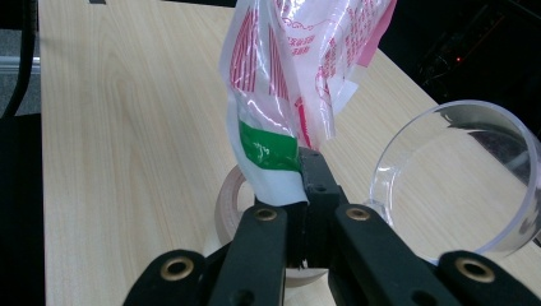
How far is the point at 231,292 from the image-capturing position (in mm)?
50

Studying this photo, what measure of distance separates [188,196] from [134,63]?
19.9cm

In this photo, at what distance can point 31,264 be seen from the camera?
20.6 cm

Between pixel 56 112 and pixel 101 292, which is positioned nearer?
pixel 101 292

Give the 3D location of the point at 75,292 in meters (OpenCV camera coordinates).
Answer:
(-0.127, 0.091, 0.180)

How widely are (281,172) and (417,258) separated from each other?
4.7 cm

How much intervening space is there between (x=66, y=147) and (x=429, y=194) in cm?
37.9

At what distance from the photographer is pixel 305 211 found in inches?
3.33

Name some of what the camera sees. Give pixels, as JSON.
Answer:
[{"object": "clear round lid", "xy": [458, 185]}]

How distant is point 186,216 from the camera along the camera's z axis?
0.236 metres

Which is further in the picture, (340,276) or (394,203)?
(394,203)

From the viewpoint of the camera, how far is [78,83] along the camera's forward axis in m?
0.292

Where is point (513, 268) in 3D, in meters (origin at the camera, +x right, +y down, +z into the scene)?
(0.277, 0.130, 0.312)

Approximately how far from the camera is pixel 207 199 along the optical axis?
0.251 m

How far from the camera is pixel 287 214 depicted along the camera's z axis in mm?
76

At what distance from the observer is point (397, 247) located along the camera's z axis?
6.1cm

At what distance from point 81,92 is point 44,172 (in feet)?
0.333

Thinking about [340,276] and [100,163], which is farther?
[100,163]
